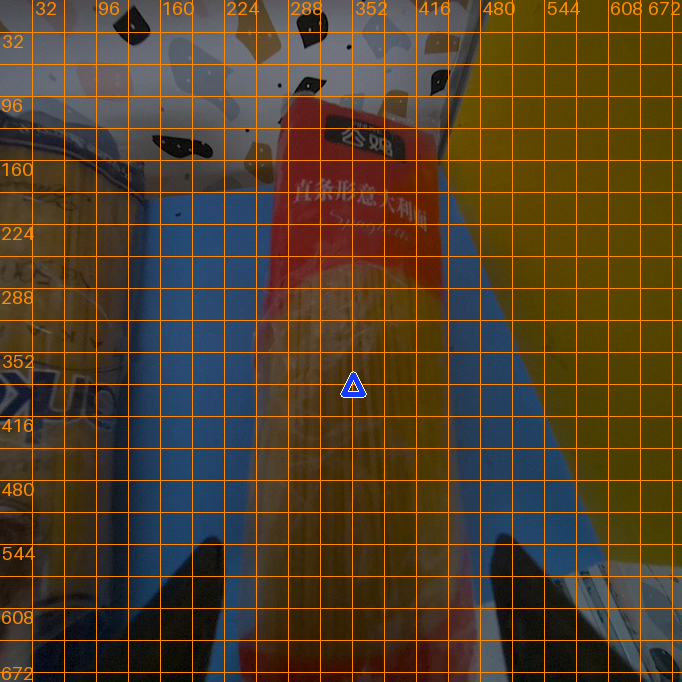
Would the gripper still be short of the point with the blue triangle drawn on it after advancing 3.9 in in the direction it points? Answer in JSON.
{"result": false}
